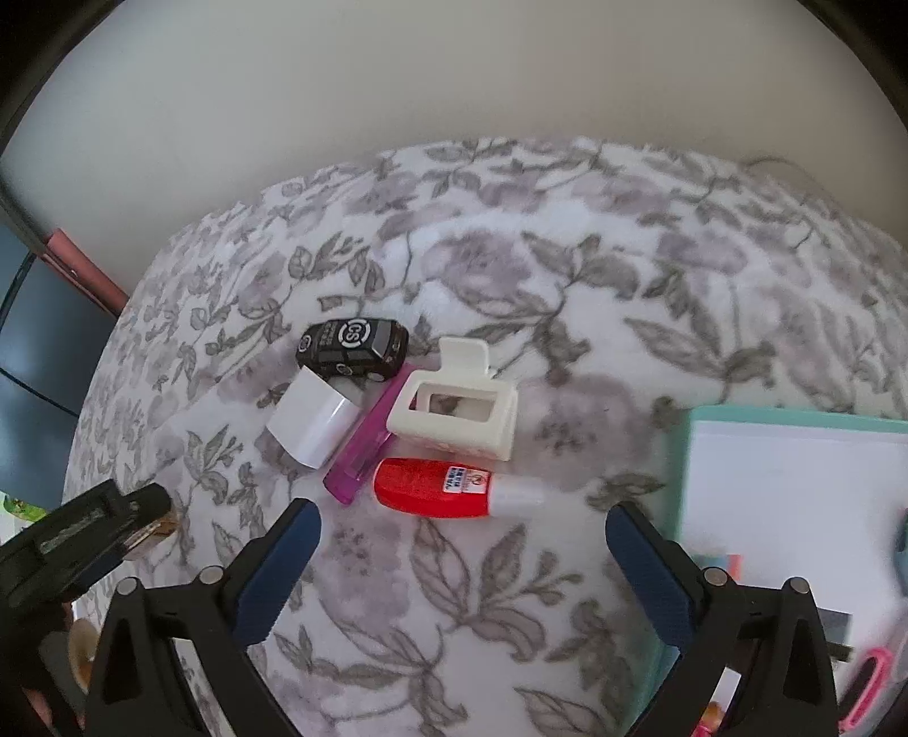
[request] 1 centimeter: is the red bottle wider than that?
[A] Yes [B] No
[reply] A
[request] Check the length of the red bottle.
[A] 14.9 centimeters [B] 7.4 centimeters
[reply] B
